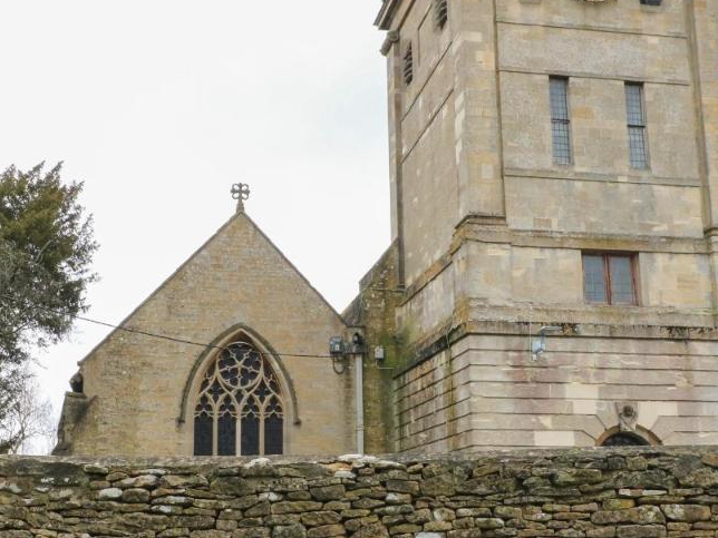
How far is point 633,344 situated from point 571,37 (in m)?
6.39

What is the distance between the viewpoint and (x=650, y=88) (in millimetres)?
24866

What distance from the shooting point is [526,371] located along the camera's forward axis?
2257 cm

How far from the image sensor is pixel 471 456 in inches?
387

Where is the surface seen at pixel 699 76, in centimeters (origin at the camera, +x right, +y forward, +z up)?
(694, 2492, 393)

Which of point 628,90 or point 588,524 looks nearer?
point 588,524

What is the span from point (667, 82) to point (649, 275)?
4156mm

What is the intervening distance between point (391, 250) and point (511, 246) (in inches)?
228

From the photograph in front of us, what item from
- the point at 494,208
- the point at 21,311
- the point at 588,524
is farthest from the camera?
the point at 21,311

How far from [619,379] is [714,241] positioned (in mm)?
3475

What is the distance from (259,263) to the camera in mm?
27895

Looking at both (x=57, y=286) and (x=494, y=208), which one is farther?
(x=57, y=286)

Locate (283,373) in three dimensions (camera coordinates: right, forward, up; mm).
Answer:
(-1624, 27092, -2257)

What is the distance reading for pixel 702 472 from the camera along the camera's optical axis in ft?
31.8

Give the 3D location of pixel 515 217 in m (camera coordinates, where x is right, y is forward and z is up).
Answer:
(2.99, 23.58, 0.98)

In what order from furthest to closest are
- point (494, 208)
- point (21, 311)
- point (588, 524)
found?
point (21, 311) > point (494, 208) > point (588, 524)

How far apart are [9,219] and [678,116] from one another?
634 inches

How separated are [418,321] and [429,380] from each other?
2.07 m

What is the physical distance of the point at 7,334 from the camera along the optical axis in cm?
2758

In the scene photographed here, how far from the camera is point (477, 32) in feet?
79.4

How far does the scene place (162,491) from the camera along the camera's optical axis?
382 inches

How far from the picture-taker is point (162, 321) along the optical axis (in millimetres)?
26934

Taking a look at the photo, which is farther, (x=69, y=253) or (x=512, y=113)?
(x=69, y=253)
